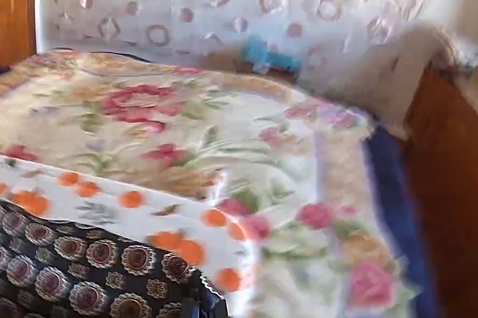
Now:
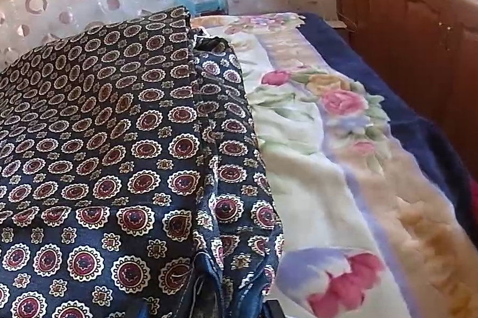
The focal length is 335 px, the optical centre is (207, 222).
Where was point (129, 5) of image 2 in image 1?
[201, 23]
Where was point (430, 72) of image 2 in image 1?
[472, 239]
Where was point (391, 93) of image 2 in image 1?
[425, 284]
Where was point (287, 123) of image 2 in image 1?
[300, 301]
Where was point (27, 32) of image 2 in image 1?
[90, 6]
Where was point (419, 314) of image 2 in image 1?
out of view
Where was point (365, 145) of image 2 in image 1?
out of view
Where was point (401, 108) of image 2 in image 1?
[426, 313]
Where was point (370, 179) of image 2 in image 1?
out of view
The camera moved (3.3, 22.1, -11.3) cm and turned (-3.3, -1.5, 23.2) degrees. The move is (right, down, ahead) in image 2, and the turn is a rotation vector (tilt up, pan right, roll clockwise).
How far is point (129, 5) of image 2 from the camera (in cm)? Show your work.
Same point in image 1: (201, 23)
Lens distortion: too large to triangulate
Estimated depth: about 168.4 cm
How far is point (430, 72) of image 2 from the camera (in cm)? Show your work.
Same point in image 1: (472, 239)
Lens distortion: too large to triangulate
Estimated depth: about 100.2 cm
